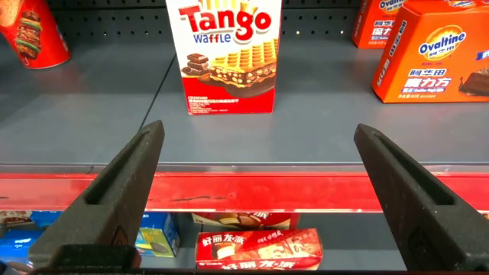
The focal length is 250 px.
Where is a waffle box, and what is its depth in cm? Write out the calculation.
Pixel: (224, 53)
Opposite edges: (177, 57), (277, 57)
Apparent size = 277 − 177 = 100 px
True size ≈ 10.1 cm
Distance from the camera = focal length × true size ÷ apparent size = 250 × 10.1 ÷ 100 = 25.2 cm
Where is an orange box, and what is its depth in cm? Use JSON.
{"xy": [432, 53], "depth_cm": 25.9}
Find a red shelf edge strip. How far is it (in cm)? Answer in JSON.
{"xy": [252, 191], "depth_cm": 24.0}
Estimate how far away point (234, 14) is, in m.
0.23
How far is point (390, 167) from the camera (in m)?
0.09
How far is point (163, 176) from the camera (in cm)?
23.4
